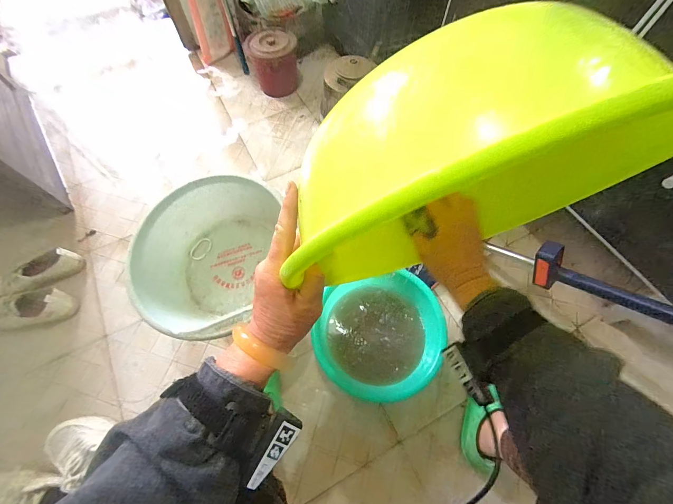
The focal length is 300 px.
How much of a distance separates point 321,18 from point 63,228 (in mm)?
1402

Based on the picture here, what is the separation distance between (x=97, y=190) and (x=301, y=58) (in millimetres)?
1066

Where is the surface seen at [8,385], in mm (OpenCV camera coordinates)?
(-883, 359, 811)

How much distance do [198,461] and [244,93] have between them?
4.724 feet

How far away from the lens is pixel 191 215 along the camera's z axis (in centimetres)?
70.0

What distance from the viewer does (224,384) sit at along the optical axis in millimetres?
268

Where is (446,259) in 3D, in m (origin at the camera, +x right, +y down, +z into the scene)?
(0.133, 0.009, 0.361)

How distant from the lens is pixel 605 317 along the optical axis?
3.110 feet

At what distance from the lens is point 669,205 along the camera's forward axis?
0.640 meters

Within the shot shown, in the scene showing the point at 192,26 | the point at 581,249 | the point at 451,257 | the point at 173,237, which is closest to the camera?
the point at 451,257

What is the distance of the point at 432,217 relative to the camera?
0.395 meters

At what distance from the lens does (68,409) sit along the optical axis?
80.2 centimetres

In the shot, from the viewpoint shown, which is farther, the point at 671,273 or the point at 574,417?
the point at 671,273

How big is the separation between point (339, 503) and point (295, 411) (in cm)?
22.7

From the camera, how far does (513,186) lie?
386mm

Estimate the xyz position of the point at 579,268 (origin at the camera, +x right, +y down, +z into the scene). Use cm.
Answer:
(82.9, 5.5, 102.3)

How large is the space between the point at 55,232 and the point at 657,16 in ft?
5.533

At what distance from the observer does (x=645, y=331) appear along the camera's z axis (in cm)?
89.4

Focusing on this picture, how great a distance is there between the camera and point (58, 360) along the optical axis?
0.856 m

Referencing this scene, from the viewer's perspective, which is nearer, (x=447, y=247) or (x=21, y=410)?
(x=447, y=247)

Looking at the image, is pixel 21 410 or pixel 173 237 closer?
pixel 173 237

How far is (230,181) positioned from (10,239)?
0.872m

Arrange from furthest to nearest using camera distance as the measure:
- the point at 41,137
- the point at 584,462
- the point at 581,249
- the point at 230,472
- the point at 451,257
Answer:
the point at 41,137, the point at 581,249, the point at 451,257, the point at 230,472, the point at 584,462
